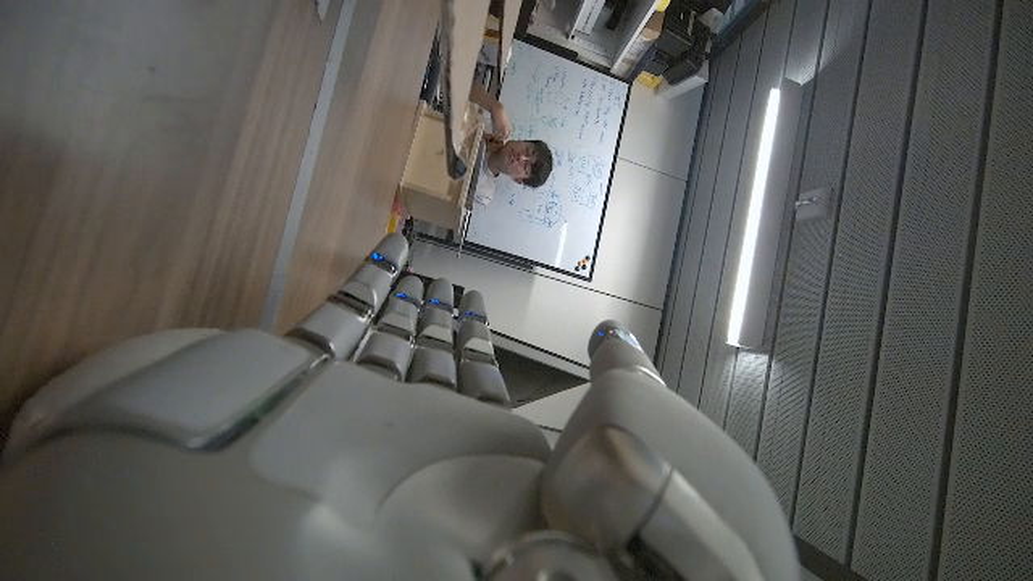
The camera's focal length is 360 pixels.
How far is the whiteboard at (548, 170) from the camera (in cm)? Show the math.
Physical size: about 114.4 cm
Opposite edges: (528, 260), (574, 62)
Apparent size = sqrt((574 - 528)^2 + (260 - 62)^2) = 203 px
Depth = focal length * physical size / apparent size = 360 * 114.4 / 203 = 202.9 cm
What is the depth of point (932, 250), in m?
1.16
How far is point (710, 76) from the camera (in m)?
2.47
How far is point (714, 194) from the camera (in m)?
2.19
